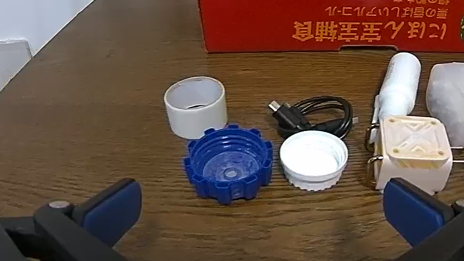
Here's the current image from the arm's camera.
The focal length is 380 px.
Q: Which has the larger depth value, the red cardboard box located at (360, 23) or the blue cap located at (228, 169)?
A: The red cardboard box
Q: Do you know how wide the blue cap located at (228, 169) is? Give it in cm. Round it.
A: ~5cm
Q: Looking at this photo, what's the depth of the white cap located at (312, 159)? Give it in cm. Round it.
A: ~22cm
